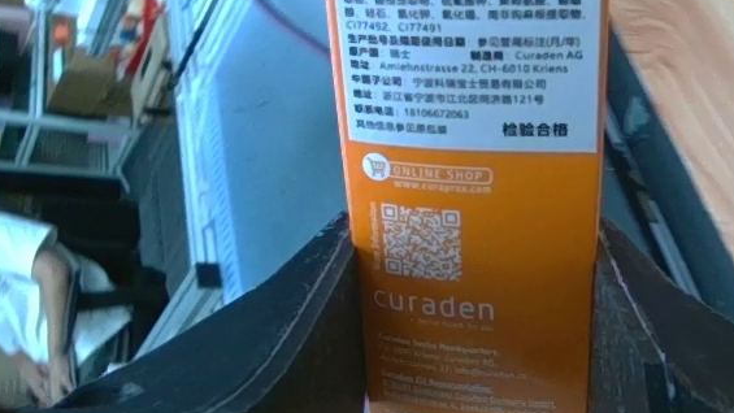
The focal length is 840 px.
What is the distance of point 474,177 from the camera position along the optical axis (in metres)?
0.11

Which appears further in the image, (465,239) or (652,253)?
(652,253)

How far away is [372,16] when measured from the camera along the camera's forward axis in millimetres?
108

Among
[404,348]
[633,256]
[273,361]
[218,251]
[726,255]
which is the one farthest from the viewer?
[218,251]

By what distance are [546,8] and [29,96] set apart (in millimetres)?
4125

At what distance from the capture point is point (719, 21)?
0.37m

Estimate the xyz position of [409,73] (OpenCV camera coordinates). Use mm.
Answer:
(6, -18, 110)

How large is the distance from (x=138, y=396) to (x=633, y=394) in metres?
0.04

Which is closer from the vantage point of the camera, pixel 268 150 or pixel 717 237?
pixel 717 237

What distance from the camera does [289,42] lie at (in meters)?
0.82

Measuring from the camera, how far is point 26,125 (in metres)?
3.90

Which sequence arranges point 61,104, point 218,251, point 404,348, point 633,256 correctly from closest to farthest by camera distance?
point 633,256 → point 404,348 → point 218,251 → point 61,104

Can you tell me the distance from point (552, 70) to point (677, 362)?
0.04 m

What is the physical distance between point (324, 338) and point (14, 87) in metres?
4.15

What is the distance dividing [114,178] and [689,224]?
393.7cm

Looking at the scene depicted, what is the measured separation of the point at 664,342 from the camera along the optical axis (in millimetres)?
81

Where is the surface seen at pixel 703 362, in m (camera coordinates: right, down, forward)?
(0.031, 0.014, 0.074)

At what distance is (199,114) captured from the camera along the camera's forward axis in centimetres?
103.4

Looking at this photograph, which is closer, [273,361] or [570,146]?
[273,361]

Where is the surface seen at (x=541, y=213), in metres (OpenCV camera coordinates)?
(0.024, 0.001, 0.114)

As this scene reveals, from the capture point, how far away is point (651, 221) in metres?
0.40

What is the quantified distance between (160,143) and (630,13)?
11.184 ft

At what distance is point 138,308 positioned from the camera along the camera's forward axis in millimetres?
2508
